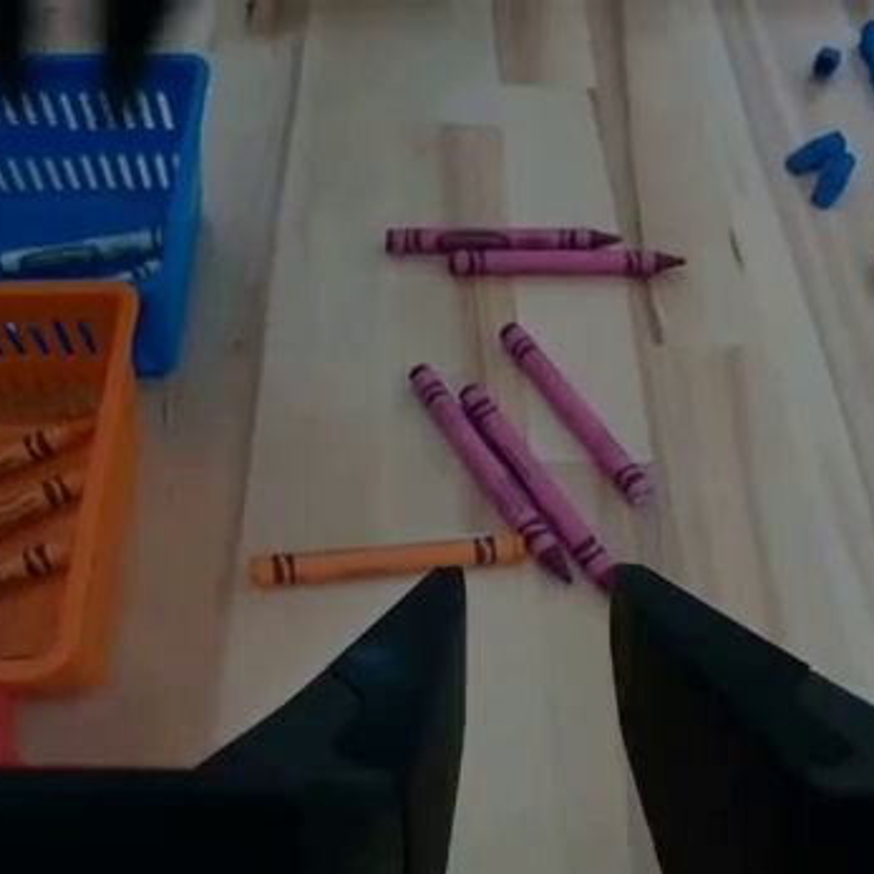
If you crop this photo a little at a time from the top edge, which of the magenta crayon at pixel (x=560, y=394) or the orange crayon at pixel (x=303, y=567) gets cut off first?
the magenta crayon
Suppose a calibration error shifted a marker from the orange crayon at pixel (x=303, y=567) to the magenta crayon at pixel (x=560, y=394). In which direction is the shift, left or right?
right
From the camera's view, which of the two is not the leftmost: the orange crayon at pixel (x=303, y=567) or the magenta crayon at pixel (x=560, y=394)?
the magenta crayon
